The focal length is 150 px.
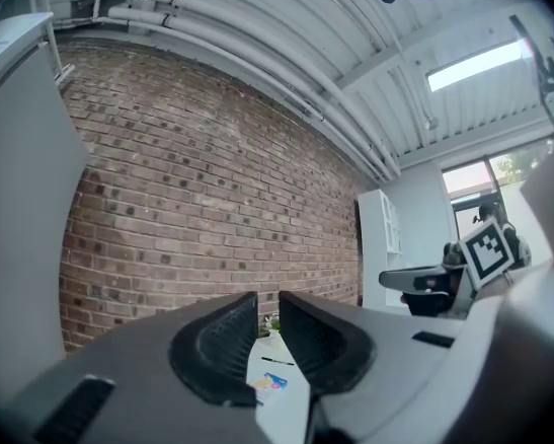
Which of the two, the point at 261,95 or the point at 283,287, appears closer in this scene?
the point at 283,287

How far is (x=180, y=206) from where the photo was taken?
0.605m

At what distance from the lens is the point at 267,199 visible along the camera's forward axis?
91.3cm

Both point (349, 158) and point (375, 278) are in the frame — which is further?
point (349, 158)

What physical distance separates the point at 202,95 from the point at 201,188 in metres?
0.651

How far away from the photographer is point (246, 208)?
2.675 feet

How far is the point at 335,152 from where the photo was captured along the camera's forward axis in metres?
1.616

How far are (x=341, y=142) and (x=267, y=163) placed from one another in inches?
48.10

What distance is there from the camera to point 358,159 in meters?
1.928

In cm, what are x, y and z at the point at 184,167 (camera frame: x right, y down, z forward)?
(-44.5, -26.1, 63.3)

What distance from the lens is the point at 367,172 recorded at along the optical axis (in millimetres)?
2210

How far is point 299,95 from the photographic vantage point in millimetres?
1084

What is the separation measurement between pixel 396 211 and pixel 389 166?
2.360ft

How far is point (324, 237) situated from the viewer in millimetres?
1196

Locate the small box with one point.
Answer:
(267,381)

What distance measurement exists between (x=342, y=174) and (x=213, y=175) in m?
1.424

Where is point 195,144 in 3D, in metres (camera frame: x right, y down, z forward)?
(-0.423, -0.408, 0.677)

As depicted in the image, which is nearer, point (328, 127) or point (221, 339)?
point (221, 339)
